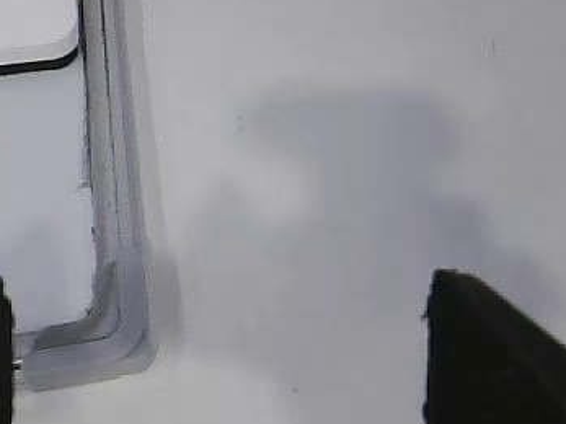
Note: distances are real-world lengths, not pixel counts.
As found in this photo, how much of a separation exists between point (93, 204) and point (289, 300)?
0.09m

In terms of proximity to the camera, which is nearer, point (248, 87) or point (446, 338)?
point (446, 338)

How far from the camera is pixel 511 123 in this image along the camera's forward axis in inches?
15.15

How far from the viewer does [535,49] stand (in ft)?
1.35

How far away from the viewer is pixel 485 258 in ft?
1.13

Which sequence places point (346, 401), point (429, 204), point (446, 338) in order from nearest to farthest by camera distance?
point (446, 338) → point (346, 401) → point (429, 204)

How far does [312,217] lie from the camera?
35.0 centimetres

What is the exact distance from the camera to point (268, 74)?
39.2 cm

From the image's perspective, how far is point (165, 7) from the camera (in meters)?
0.41

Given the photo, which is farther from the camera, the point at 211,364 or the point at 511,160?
the point at 511,160

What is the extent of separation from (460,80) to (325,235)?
0.11 m

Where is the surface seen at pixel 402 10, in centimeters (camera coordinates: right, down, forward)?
(6.2, -10.6, 42.0)

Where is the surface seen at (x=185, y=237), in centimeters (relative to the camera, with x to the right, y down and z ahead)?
(-4.2, 1.1, 34.1)

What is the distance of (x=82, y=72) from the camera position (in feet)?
1.25

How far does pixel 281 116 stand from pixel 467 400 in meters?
0.28

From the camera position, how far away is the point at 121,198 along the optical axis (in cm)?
33.9

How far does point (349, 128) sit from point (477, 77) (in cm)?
7.2

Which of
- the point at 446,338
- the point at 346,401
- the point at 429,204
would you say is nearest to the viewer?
the point at 446,338

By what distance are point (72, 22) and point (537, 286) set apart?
0.24 m

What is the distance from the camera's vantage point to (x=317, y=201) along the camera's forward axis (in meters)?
0.35

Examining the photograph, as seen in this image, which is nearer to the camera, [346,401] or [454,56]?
[346,401]

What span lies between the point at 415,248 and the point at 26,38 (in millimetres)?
200

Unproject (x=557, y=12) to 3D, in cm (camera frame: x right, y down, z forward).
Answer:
(14.2, -10.5, 42.6)
